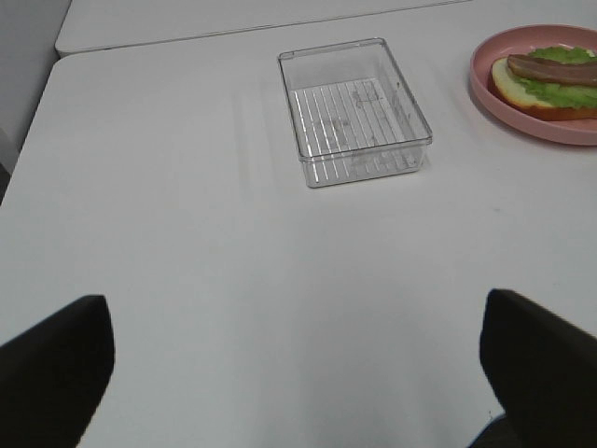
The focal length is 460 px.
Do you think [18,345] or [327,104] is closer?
[18,345]

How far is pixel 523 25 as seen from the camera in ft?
2.14

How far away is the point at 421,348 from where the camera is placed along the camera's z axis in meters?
0.36

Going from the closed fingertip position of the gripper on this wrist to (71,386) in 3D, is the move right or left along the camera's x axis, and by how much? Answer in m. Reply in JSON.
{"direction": "left", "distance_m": 0.048}

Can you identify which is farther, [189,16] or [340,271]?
[189,16]

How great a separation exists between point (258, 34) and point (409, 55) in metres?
0.22

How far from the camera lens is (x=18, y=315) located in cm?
41.0

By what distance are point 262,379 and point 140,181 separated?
263 mm

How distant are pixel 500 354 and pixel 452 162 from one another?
408 millimetres

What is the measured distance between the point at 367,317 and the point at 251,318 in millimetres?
98

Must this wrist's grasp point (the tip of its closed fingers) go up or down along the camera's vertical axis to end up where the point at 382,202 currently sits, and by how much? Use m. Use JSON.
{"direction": "up", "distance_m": 0.033}

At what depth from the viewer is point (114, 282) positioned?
426 mm

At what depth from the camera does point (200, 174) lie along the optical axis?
509mm

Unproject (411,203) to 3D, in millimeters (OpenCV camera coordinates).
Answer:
(115, -1, 463)

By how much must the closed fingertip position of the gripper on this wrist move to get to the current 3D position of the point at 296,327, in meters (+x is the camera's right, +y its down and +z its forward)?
(0.000, 0.071, 0.263)

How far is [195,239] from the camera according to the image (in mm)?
452

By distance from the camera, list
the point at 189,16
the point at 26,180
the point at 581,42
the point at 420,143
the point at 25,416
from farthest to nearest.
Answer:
1. the point at 189,16
2. the point at 581,42
3. the point at 26,180
4. the point at 420,143
5. the point at 25,416

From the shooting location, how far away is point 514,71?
531 millimetres

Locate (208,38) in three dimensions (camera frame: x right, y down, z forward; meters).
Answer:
(-0.132, -0.246, 0.691)

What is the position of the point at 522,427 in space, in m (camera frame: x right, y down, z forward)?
(0.050, 0.050, 0.104)

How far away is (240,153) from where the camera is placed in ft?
1.73

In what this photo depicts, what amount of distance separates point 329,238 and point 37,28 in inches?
20.93

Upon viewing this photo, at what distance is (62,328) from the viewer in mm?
97

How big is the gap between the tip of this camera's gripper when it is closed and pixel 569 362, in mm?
61

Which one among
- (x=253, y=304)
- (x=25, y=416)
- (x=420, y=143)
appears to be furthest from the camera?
(x=420, y=143)

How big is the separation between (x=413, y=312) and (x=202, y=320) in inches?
7.01

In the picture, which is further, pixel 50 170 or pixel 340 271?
pixel 50 170
